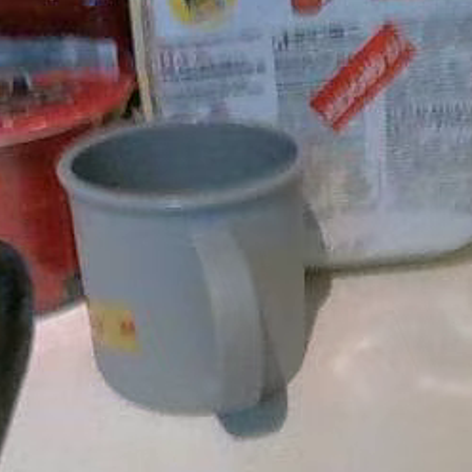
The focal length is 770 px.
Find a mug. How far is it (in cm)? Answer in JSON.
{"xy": [183, 261], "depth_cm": 22.8}
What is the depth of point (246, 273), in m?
0.21
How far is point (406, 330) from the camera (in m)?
0.29
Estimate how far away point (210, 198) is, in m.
0.22
